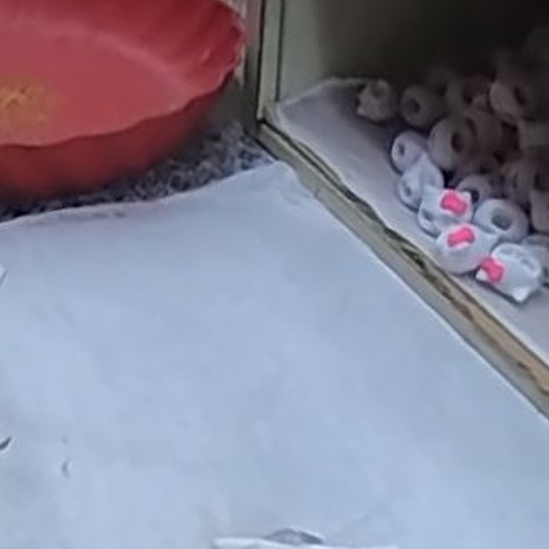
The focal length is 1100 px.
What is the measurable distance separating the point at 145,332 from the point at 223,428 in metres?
0.067

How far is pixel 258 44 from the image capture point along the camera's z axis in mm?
592

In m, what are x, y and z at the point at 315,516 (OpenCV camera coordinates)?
(0.015, 0.087, 0.391)

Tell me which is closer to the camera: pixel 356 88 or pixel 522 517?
pixel 522 517

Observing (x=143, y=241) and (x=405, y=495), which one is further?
(x=143, y=241)

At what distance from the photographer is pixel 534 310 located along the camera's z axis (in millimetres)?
490

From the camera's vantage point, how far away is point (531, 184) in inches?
20.25

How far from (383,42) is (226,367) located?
1.340 feet

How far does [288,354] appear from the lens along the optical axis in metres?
0.467

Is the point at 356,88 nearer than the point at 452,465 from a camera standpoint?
No

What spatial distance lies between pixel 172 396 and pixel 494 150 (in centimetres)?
22.6

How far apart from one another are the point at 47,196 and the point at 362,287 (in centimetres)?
16.2

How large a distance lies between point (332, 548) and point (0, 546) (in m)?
0.113

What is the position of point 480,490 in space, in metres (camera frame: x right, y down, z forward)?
(0.078, 0.082, 0.409)

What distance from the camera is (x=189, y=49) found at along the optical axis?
659mm

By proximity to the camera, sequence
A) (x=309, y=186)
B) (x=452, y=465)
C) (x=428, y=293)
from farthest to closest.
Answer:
(x=309, y=186) → (x=428, y=293) → (x=452, y=465)

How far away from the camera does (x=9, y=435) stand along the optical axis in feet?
1.371

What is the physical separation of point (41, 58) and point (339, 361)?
0.331 m

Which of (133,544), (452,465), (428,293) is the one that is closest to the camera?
(133,544)

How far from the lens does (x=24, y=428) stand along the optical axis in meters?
0.420

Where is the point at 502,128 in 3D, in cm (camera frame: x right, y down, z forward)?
(11.5, -7.3, 55.2)

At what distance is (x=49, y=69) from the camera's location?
69.4cm

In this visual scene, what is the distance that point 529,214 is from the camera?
0.505 m
